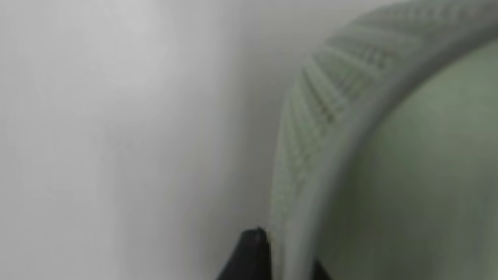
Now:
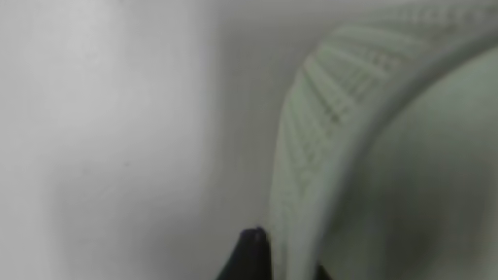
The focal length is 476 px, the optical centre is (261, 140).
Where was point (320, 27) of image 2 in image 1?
out of view
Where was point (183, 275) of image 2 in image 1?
[302, 52]
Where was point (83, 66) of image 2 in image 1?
out of view
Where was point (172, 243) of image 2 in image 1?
[293, 20]
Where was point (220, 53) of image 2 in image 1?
out of view
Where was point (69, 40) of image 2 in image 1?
out of view
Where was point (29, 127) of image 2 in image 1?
out of view
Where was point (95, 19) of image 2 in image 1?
out of view
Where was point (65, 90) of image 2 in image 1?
out of view
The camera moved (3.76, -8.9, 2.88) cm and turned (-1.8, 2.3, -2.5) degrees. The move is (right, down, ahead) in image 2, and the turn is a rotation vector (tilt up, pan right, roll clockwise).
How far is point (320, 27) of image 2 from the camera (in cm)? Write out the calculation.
In image 1: out of view, so can't triangulate
Depth ~ 14.6 cm
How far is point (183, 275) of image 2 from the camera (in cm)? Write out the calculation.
In image 1: (302, 52)
Lens distortion: small
Corrected for the turn = (302, 52) rotated by (1.8, -2.3, 2.5) degrees = (287, 38)
Disparity in y = 38 - 275 = -237 px
Pixels from centre = 38 - 140 = -102 px
Depth = (focal length * move down - pixels from centre * move ahead) / disparity = (476 * (-8.9) - (-102) * 2.88) / (-237) = (-4236.4 - (-293.76)) / (-237) = -3942.64 / (-237) = 16.6 cm
